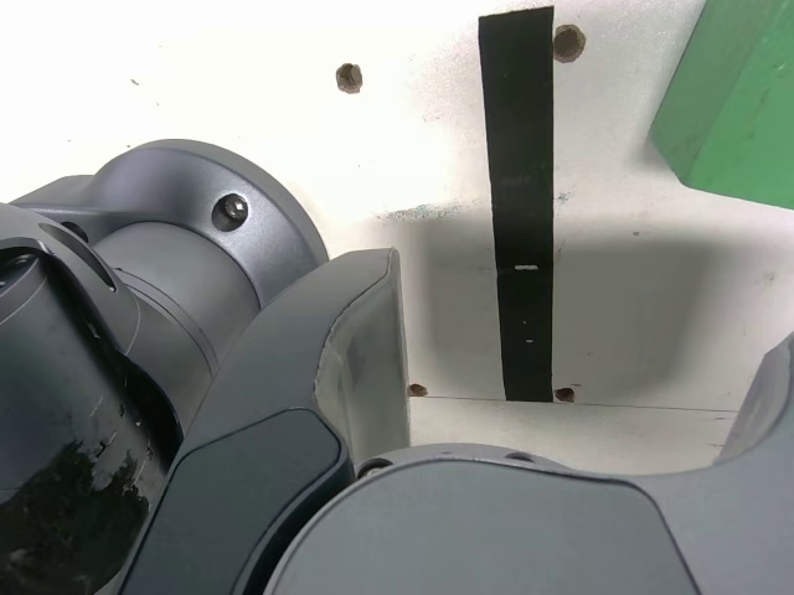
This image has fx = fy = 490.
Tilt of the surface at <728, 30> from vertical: 1 degree
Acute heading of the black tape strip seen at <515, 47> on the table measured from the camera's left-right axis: 80 degrees
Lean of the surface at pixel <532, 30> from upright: 90 degrees
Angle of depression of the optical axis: 53 degrees
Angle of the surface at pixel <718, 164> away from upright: 86 degrees
